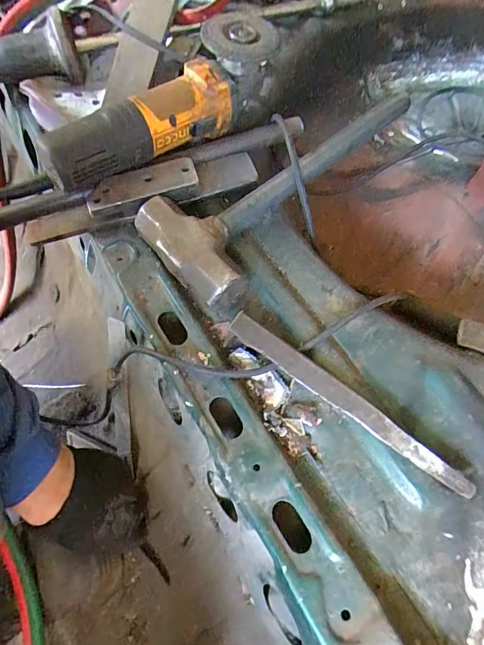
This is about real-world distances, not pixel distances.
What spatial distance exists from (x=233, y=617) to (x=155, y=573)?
13.0cm

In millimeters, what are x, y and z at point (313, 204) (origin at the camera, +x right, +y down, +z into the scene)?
(102, -169, 589)

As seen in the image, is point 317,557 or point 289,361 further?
point 289,361

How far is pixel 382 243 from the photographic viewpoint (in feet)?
1.942

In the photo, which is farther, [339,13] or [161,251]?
[339,13]

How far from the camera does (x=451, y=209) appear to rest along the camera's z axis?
1.921 feet

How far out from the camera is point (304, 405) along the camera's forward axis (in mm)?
358

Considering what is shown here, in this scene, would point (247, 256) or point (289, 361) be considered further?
point (247, 256)

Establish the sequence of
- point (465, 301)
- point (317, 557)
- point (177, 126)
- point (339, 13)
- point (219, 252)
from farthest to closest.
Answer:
1. point (339, 13)
2. point (465, 301)
3. point (177, 126)
4. point (219, 252)
5. point (317, 557)

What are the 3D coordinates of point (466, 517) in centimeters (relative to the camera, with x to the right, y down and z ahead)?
(17.3, 15.0, 31.6)

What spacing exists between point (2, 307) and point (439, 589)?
2.380 feet

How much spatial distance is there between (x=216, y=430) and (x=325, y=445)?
93 mm

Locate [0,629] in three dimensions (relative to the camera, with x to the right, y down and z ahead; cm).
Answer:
(-26.5, 33.6, 45.0)

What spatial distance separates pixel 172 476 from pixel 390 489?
23.0 centimetres

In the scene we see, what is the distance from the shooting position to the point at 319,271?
0.417 meters

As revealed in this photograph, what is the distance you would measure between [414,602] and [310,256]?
30.6 cm

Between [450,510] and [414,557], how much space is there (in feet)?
0.149

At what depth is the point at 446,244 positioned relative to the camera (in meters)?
0.575

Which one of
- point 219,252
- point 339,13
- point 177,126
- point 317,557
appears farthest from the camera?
point 339,13

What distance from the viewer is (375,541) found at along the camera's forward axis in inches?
12.40

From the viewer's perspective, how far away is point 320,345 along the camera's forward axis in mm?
369

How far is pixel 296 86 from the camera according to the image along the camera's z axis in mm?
686

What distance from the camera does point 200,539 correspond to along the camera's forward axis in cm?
42.5
